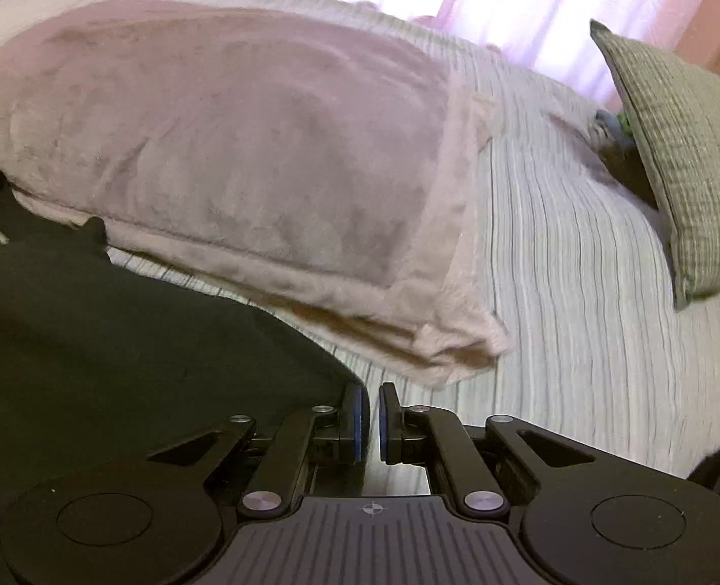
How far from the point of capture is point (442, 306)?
0.242 meters

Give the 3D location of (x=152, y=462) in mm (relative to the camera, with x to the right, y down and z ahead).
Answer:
(-42, 34, 62)

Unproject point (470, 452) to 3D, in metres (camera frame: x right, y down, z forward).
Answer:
(0.023, 0.033, 0.071)

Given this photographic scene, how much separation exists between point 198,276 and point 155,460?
188mm

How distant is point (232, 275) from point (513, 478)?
8.12 inches

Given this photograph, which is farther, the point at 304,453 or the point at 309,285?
the point at 309,285

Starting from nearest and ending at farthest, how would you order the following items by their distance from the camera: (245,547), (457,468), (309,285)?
(245,547)
(457,468)
(309,285)

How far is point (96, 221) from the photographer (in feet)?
0.735

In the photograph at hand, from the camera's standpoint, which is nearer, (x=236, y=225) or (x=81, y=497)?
(x=81, y=497)

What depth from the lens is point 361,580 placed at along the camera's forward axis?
3.8 cm

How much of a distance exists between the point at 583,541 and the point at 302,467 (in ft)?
0.173

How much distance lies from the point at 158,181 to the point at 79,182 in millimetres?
78

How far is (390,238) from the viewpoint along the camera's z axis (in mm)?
239

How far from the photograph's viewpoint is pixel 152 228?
9.11 inches

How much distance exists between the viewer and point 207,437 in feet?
0.260

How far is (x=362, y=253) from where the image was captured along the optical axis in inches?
9.32

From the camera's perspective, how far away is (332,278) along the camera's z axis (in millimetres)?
231
